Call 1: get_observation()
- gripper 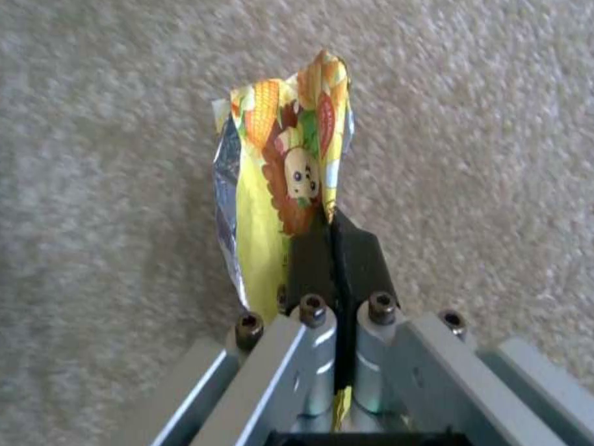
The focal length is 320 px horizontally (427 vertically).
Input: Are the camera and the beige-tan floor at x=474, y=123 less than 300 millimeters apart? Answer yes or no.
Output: Yes
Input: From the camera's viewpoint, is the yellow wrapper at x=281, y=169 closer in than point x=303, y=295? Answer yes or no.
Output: No
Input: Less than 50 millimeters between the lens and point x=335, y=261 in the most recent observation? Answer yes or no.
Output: No
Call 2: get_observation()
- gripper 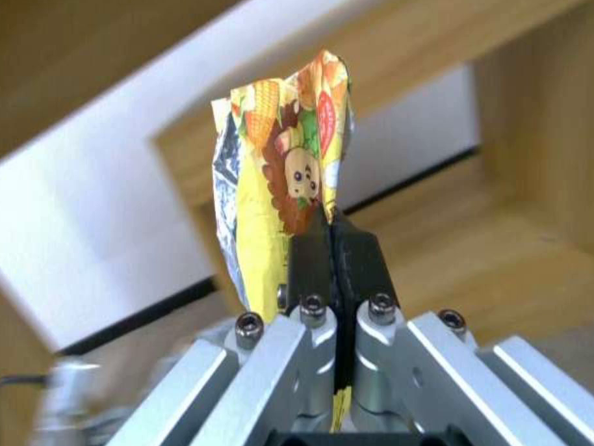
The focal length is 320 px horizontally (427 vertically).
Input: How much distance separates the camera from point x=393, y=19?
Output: 323 millimeters from the camera.
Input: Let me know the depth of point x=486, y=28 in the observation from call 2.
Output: Around 326 millimeters.
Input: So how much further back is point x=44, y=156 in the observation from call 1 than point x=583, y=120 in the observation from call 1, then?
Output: Something like 25 millimeters.
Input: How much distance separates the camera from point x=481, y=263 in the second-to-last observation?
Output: 131 millimeters from the camera.
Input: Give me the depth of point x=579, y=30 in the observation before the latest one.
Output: The depth is 143 millimeters.
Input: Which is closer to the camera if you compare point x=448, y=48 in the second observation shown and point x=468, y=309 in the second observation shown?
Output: Point x=448, y=48 in the second observation shown, by the look of it.
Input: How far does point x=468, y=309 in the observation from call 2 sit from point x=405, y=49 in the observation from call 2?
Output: Approximately 340 millimeters.
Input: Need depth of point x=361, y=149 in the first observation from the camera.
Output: 146 millimeters, roughly.
